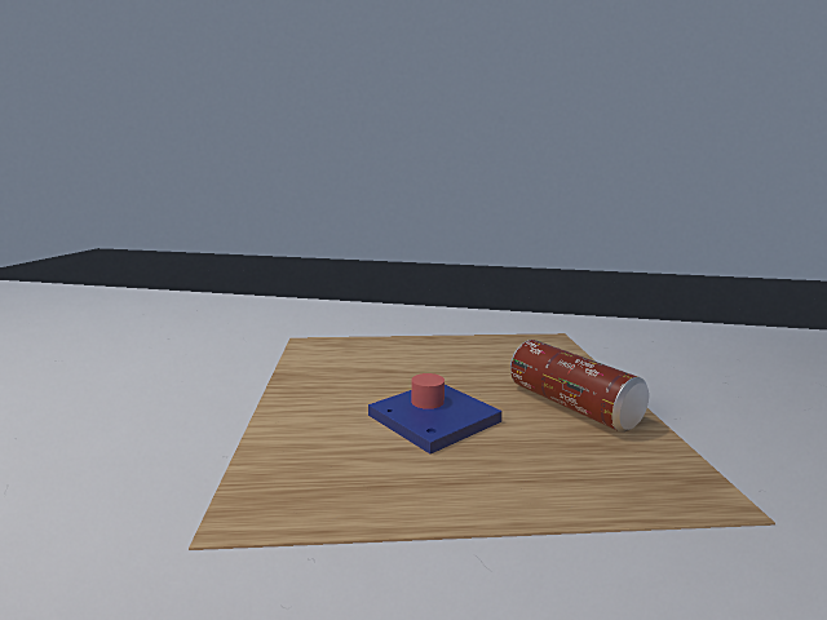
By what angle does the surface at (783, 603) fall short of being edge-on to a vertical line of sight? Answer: 90°.
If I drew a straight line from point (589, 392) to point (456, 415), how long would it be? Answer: 12.4 cm.
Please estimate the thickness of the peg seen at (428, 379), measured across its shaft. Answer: 3.2 cm.
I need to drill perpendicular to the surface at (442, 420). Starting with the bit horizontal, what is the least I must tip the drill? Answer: 90°.
